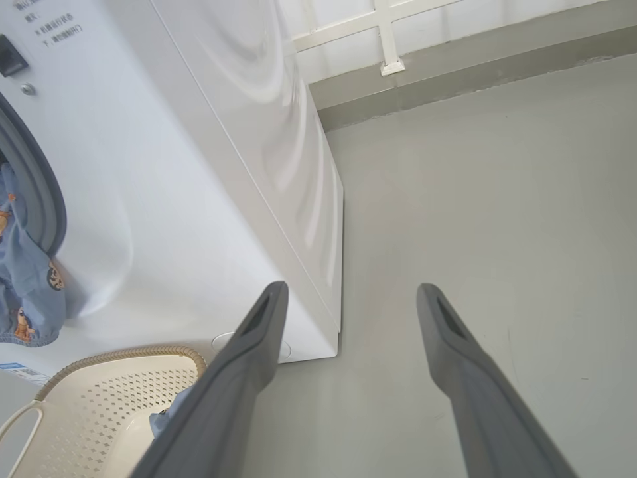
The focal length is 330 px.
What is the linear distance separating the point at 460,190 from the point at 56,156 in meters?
0.600

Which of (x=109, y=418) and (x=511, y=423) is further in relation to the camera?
(x=109, y=418)

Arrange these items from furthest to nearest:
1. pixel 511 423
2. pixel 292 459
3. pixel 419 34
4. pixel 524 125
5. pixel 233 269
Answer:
pixel 419 34 > pixel 524 125 > pixel 292 459 > pixel 233 269 > pixel 511 423

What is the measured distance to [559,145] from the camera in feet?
1.997

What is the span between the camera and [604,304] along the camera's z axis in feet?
1.265

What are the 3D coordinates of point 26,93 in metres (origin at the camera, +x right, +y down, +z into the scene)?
(-0.200, -0.100, 0.230)

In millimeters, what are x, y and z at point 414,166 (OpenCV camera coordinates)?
(216, -162, 723)

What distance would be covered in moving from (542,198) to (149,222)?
58.6cm

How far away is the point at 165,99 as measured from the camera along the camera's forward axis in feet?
0.710

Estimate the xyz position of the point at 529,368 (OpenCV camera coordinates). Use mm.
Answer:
(254, 156, 373)

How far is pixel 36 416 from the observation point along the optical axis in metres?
0.443

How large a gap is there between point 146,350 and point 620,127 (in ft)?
2.959

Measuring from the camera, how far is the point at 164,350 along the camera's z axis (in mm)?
438

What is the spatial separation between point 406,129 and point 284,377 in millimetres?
663

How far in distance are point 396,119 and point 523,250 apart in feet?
1.813

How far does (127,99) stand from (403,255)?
17.90 inches

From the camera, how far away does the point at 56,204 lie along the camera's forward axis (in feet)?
1.004

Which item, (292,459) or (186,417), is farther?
(292,459)

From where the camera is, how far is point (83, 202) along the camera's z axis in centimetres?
30.2

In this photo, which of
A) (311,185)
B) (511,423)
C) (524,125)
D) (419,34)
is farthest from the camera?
(419,34)

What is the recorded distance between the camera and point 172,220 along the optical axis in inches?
11.29

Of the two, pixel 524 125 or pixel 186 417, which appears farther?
pixel 524 125

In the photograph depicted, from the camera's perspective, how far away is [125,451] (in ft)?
1.655
